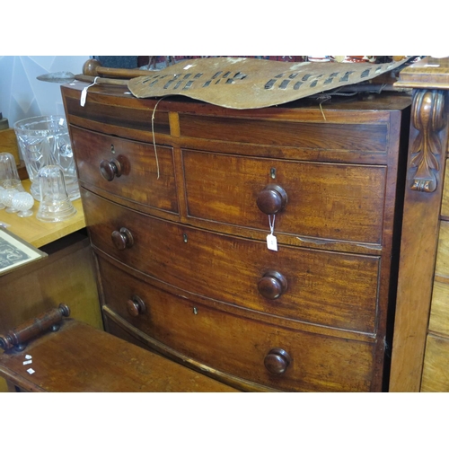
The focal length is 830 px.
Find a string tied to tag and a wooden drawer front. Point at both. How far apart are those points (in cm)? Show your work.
String tied to tag: pixel (271, 234), depth ≈ 238.1 cm
Wooden drawer front: pixel (243, 268), depth ≈ 249.7 cm
Difference in the image plane ≈ 12.8 cm
Depth difference = 249.7 - 238.1 = 11.6 cm
Distance = sqrt(difference in the image plane^2 + depth difference^2) = sqrt(12.8^2 + 11.6^2) = 17.3 cm
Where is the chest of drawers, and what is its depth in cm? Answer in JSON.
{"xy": [221, 228], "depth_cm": 248.5}
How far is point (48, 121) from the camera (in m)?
3.453
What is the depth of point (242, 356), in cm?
264.1
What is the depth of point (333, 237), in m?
2.297
